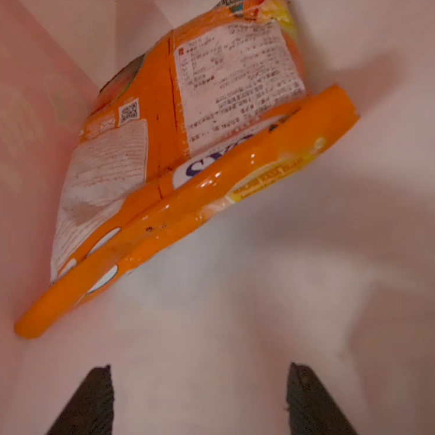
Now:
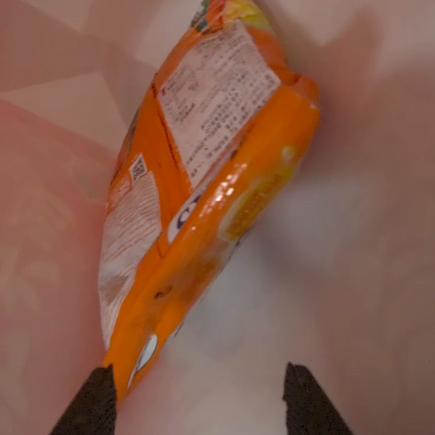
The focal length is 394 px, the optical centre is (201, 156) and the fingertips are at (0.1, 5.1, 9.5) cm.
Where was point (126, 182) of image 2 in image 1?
[111, 119]
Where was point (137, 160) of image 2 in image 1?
[130, 103]
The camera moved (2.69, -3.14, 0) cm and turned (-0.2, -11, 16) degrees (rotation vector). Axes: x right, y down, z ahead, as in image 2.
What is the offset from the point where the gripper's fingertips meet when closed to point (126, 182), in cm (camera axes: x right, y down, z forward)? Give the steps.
In image 1: (111, 119)
Lens distortion: small, but non-square pixels can throw off triangulation
Estimated depth ~ 18.7 cm
Right of the camera = (x - centre x) * depth / focal length = (126 - 201) * 18.7 / 394 = -3.6 cm
Down from the camera = (y - centre y) * depth / focal length = (182 - 156) * 18.7 / 394 = 1.2 cm
From the fingertips = (right, down, depth) - fingertips = (-3.6, 1.2, 18.7) - (0.1, 5.1, 9.5) = (-3.7, -3.9, 9.2) cm
Is that point where the fingertips would close? no
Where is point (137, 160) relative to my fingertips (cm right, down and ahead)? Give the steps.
In image 1: (130, 103)
Lens distortion: small
Corrected for the turn = (130, 103) rotated by (0.2, 11, -16) degrees = (194, 113)
Disparity in x = 194 - 137 = 57 px
Pixels from centre = 194 - 201 = -7 px
Depth = (focal length * move right - pixels from centre * move ahead) / disparity = (394 * 2.69 - (-7) * 0) / 57 = (1059.86 - 0) / 57 = 1059.86 / 57 = 18.6 cm
Right of the camera = (x - centre x) * depth / focal length = (137 - 201) * 18.6 / 394 = -3.0 cm
Down from the camera = (y - centre y) * depth / focal length = (160 - 156) * 18.6 / 394 = 0.2 cm
From the fingertips = (right, down, depth) - fingertips = (-3.0, 0.2, 18.6) - (0.1, 5.1, 9.5) = (-3.1, -4.9, 9.1) cm
Is that point where the fingertips would close? no
